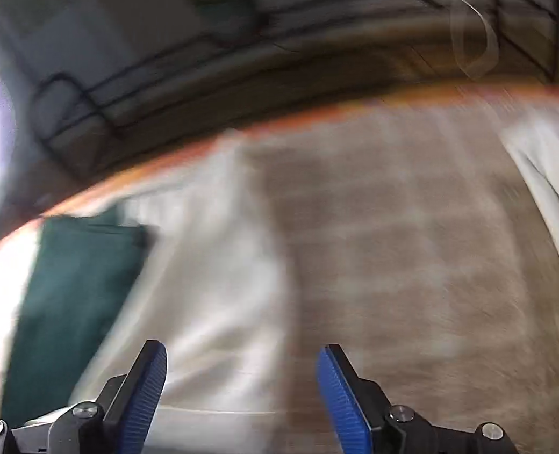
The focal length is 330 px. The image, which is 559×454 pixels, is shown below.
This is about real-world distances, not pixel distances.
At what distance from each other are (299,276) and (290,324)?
1.07 inches

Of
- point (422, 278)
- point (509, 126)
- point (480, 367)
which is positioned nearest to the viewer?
point (480, 367)

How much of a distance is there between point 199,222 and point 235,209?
0.03m

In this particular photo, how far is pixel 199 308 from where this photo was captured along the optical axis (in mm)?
188

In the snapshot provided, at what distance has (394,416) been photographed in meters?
0.07

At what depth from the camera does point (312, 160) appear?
0.24 m

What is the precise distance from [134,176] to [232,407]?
249 mm

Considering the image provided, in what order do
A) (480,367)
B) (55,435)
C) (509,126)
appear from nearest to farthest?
(55,435), (480,367), (509,126)

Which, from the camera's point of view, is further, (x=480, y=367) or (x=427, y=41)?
(x=427, y=41)

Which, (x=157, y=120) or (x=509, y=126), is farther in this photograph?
(x=157, y=120)

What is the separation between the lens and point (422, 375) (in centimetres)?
13.0

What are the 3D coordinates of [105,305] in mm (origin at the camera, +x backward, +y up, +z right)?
(-212, -56, -125)

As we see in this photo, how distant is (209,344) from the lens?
17.2 centimetres

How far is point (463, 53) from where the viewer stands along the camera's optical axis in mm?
794

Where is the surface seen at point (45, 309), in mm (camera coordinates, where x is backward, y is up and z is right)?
(-232, -69, -203)

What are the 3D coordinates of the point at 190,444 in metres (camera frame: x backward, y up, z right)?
(-0.136, -0.108, -0.042)

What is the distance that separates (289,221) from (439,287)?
98mm

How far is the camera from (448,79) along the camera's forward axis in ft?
2.44

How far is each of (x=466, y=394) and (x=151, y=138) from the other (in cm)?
105.7

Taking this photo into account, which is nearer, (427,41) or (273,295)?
(273,295)

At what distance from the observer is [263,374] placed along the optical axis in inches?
6.04

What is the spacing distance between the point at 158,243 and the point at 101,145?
1.08 m

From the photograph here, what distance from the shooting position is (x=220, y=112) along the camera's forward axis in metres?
0.94
